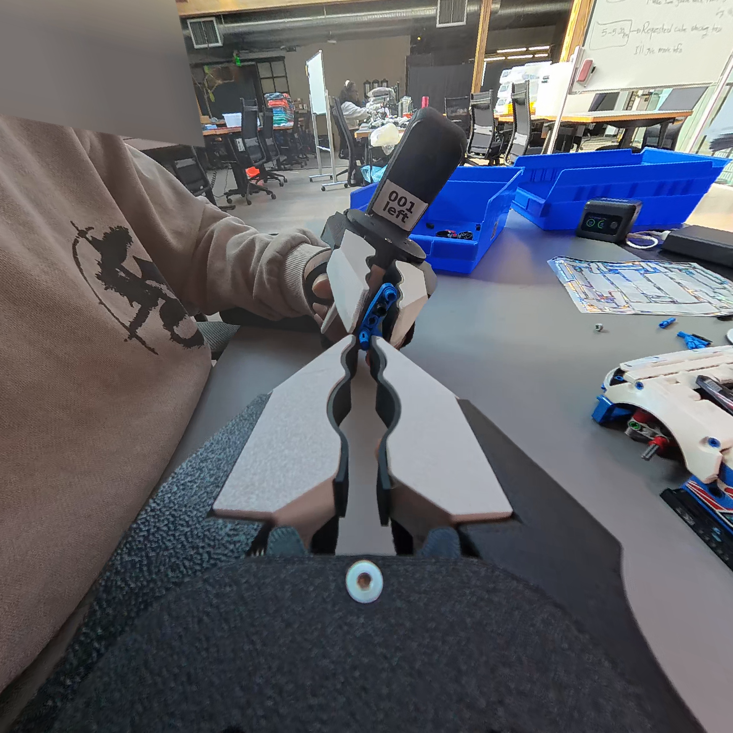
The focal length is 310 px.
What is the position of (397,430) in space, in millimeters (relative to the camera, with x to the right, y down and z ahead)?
(8, 17, 83)

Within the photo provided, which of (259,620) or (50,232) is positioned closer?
(259,620)

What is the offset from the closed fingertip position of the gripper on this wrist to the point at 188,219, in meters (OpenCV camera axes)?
(-0.191, -0.144, 0.177)

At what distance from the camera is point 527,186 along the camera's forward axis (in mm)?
715

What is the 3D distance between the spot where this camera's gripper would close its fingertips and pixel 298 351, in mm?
197

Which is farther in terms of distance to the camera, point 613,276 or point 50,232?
point 613,276

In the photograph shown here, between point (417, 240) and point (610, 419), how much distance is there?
1.089ft

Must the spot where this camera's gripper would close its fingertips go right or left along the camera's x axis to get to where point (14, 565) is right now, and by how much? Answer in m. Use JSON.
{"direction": "left", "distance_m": 0.163}

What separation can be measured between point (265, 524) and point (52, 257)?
0.243 m

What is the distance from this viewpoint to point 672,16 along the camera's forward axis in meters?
1.899

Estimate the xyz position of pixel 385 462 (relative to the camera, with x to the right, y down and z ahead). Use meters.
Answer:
(0.005, 0.023, 0.075)

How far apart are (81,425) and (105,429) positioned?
14mm

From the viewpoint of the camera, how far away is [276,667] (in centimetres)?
4.1

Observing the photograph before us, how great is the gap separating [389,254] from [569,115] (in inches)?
139.88

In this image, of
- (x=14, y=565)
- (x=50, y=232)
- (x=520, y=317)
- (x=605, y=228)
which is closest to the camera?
(x=14, y=565)

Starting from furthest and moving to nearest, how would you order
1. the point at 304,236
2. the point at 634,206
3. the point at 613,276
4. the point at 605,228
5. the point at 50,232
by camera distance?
1. the point at 605,228
2. the point at 634,206
3. the point at 613,276
4. the point at 304,236
5. the point at 50,232

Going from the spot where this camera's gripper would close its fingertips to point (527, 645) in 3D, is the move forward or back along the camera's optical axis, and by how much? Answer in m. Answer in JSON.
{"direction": "back", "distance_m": 0.109}

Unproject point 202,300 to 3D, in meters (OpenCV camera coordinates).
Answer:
(-0.190, -0.076, 0.356)

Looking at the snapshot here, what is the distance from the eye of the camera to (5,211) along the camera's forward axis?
0.176 meters

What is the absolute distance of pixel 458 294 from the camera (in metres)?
0.414

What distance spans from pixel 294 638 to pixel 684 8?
346.7cm

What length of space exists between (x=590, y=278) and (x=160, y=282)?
523mm

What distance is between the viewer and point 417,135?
21.6 cm

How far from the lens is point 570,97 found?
2.804m

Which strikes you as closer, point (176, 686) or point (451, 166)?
point (176, 686)

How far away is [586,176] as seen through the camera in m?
0.528

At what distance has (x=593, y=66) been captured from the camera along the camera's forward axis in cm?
211.1
